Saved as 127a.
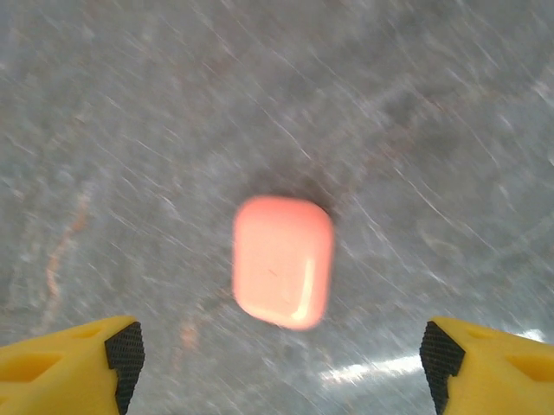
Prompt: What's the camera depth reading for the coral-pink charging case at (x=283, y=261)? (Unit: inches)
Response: 5.7 inches

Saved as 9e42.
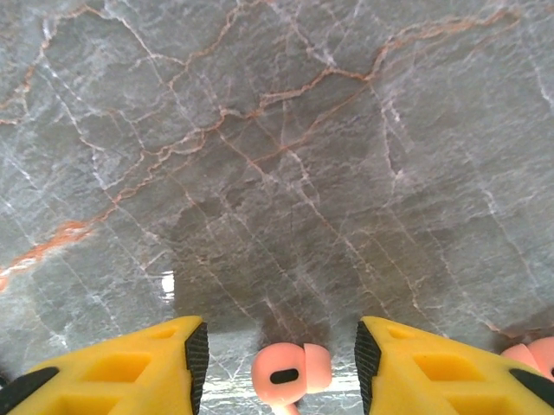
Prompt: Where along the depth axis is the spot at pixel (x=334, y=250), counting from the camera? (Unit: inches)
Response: 3.4 inches

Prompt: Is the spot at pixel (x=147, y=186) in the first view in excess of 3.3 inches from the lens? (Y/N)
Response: Y

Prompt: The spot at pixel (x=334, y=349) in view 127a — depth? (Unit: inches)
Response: 6.7 inches

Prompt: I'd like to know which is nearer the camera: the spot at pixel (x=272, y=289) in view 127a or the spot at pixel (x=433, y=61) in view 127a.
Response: The spot at pixel (x=433, y=61) in view 127a

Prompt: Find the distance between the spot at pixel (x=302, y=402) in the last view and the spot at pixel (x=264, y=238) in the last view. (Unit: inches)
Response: 2.2 inches

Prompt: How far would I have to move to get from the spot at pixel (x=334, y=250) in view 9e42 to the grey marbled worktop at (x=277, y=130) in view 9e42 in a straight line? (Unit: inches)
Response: 1.3 inches

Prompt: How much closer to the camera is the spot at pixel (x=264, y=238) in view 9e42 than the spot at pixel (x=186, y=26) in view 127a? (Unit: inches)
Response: 2.7 inches

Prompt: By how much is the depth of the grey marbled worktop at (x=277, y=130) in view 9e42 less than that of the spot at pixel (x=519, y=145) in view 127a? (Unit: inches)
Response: 1.7 inches

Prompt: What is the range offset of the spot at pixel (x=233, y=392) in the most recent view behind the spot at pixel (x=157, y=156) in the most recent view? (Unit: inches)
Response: 0.9 inches

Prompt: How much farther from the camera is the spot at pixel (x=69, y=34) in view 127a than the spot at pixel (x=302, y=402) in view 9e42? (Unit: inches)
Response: 3.0 inches

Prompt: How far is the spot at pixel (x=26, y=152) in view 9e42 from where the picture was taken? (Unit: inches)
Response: 3.4 inches

